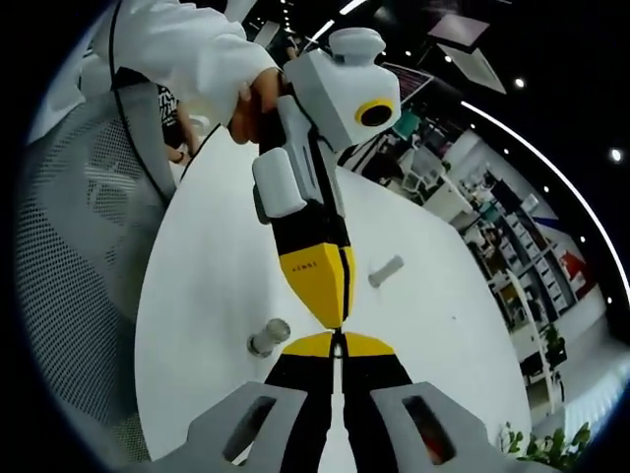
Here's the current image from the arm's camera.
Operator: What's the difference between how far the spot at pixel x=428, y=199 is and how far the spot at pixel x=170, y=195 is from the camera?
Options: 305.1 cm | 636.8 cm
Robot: 305.1 cm
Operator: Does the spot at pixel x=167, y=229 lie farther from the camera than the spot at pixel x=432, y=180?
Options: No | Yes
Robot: No
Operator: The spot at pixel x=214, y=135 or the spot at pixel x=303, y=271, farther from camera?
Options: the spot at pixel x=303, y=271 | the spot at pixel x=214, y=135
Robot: the spot at pixel x=214, y=135
